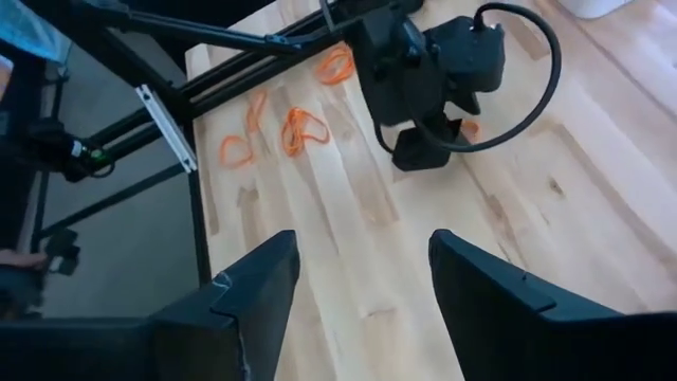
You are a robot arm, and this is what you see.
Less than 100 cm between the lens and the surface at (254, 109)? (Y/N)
Y

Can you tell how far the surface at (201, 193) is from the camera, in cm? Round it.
55

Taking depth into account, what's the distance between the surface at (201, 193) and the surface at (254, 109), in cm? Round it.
16

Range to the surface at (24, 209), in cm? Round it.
210

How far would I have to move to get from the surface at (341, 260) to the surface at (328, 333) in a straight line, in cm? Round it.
9

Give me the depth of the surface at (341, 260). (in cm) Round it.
43

